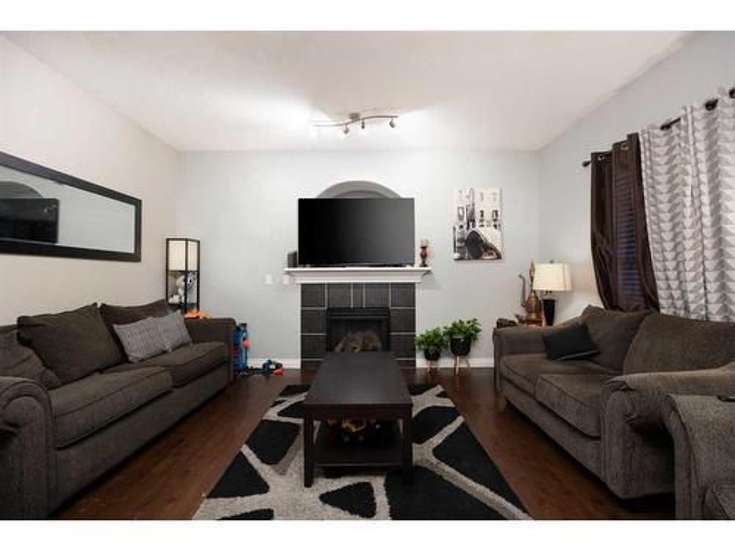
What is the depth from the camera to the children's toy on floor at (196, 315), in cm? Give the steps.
Opposite edges: (184, 314), (211, 315)
Real size parallel to the image plane ≈ 28.3 cm
Size in the image = √((211 - 184)² + (315 - 314)²) = 27 px
Focal length ≈ 370 px
Depth = focal length × real size / size in the image = 370 × 28.3 / 27 = 387.8 cm
